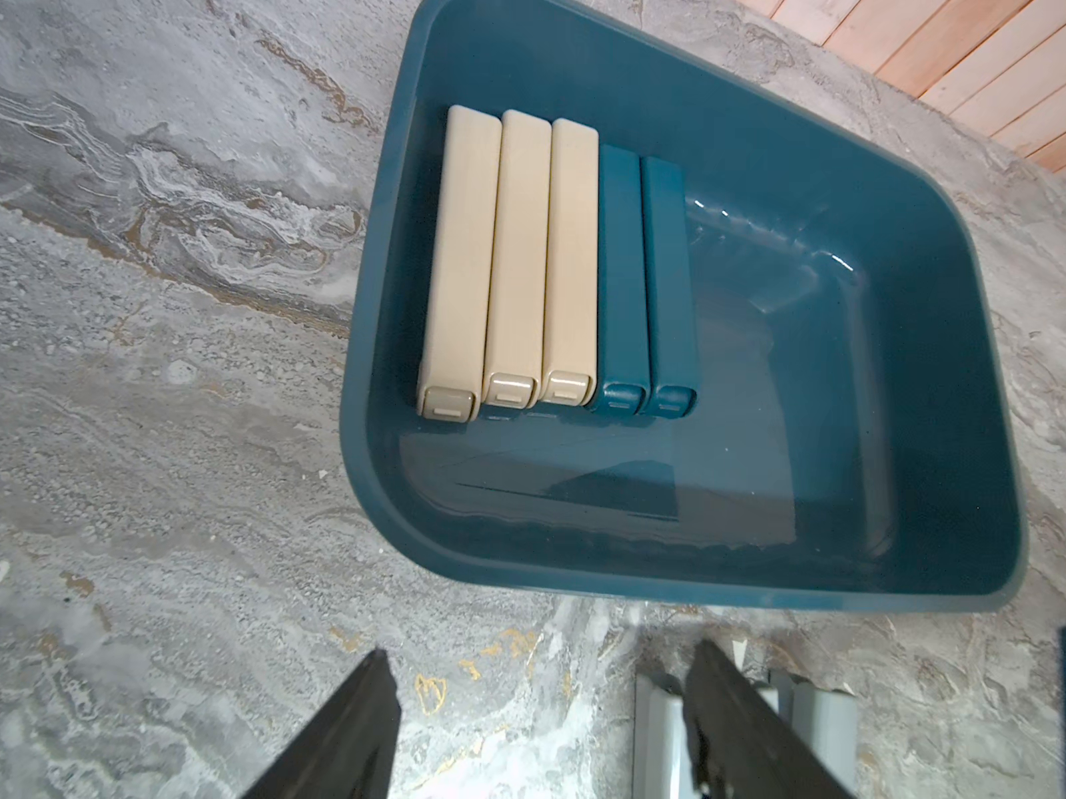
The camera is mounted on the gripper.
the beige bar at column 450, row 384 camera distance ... 7.5 inches
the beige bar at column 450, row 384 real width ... 1.0 inches
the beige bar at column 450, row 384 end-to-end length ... 5.6 inches
